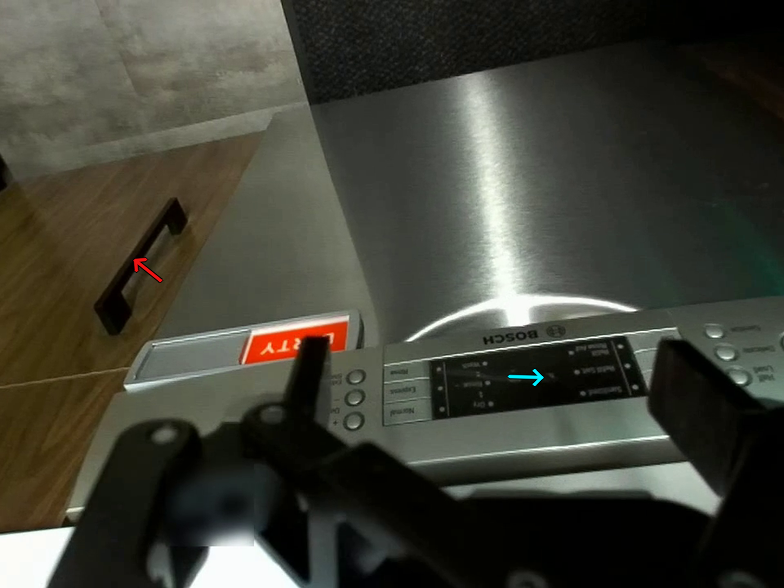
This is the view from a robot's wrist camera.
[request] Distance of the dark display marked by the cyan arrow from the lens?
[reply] 355 mm
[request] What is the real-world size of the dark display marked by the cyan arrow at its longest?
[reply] 121 mm
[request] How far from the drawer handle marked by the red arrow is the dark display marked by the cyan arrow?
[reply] 430 mm
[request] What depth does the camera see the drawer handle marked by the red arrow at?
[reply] 604 mm
